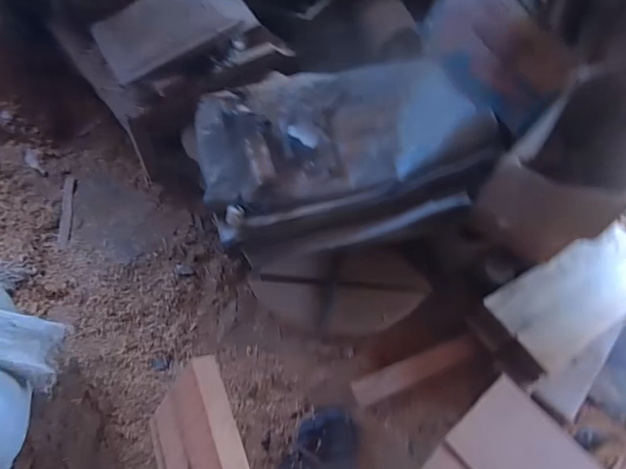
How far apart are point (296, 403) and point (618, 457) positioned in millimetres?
885

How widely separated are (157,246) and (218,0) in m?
0.76

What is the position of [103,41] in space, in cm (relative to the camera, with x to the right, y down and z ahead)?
(-58.7, -54.2, 117.1)

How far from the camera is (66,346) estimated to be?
1139 mm

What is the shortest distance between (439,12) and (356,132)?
344mm

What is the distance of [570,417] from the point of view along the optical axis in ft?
3.63

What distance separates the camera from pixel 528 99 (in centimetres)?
90.7

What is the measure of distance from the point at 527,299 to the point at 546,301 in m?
0.06

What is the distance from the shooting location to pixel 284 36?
1.41m

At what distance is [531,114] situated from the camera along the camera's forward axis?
0.91 metres

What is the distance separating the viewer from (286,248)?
1233mm

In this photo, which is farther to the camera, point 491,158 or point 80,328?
point 80,328

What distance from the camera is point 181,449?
0.54 metres

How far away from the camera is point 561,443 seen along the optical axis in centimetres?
92.8

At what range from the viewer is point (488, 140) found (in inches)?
38.50

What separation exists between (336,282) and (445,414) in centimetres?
48.3

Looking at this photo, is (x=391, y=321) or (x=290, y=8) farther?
(x=290, y=8)

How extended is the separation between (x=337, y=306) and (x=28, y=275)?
2.977 feet

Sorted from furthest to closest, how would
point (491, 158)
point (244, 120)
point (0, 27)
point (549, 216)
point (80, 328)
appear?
point (0, 27), point (80, 328), point (244, 120), point (491, 158), point (549, 216)

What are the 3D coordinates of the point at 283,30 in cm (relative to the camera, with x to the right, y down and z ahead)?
(-10.1, -70.1, 141.1)

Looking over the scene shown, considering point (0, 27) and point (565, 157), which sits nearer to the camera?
point (565, 157)

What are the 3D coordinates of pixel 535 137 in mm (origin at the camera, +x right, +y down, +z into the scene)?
(474, -207, 854)

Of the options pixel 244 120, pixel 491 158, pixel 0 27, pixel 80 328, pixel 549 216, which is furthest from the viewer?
pixel 0 27
